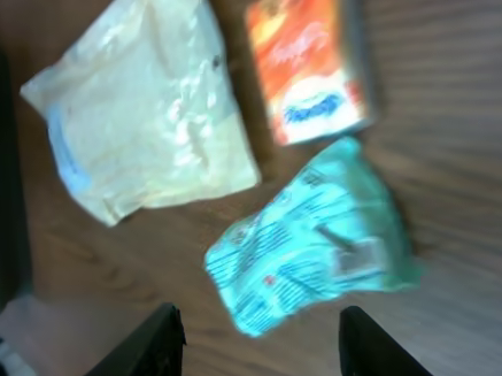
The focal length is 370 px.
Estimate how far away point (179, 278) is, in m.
0.31
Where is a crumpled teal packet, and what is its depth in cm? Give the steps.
Pixel: (308, 252)
Opposite edges: (220, 295), (394, 203)
Apparent span = sqrt((394 - 220)^2 + (295 - 203)^2) = 197 px
Real span ≈ 11.2 cm
Distance from the camera = focal length * real span / apparent span = 370 * 11.2 / 197 = 21.0 cm
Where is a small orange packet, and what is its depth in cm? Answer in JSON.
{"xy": [308, 61], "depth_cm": 17.2}
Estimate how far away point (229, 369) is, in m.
0.29
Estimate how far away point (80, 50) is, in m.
0.27
